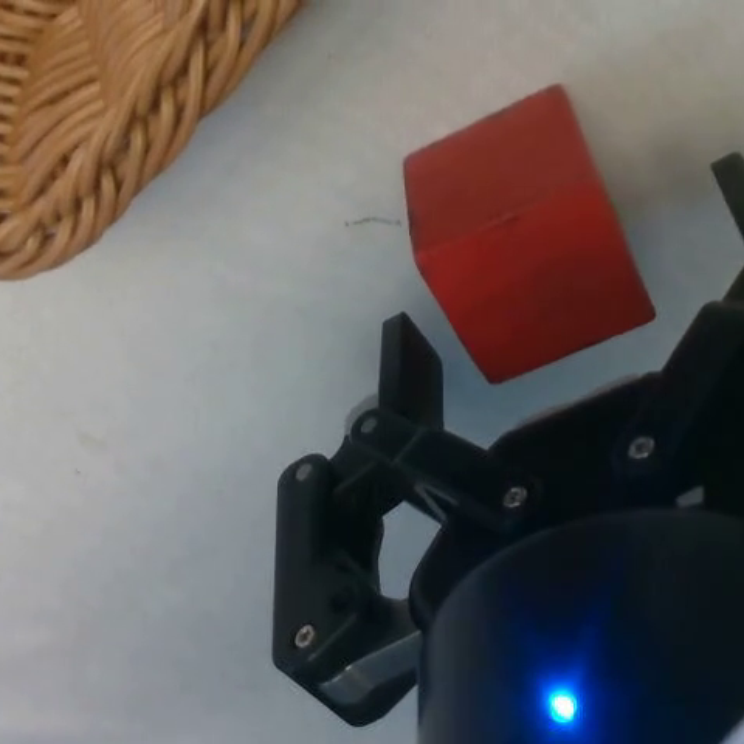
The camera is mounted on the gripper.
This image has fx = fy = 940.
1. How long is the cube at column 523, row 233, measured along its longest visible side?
I make the cube at column 523, row 233 about 7 centimeters.
